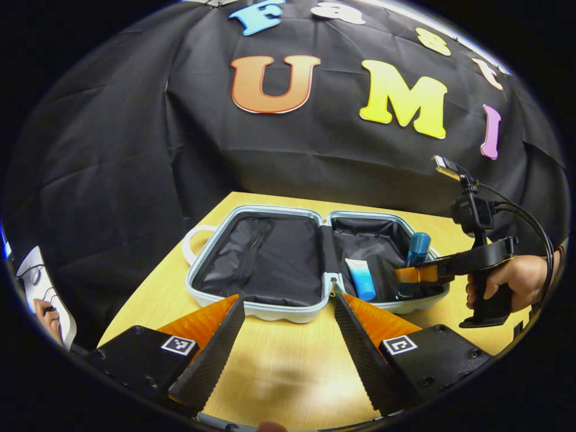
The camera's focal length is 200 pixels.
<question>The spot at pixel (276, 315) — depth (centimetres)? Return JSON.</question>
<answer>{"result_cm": 23.8}</answer>
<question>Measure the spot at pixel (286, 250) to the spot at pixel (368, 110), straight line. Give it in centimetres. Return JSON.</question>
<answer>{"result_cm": 55.8}</answer>
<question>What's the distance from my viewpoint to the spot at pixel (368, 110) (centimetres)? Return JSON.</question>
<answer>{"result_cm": 50.1}</answer>
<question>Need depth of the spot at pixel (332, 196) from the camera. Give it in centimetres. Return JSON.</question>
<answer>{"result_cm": 68.0}</answer>
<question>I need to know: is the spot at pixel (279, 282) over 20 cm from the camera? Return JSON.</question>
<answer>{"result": true}</answer>
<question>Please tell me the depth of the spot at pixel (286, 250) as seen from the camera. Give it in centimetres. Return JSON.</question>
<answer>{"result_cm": 36.4}</answer>
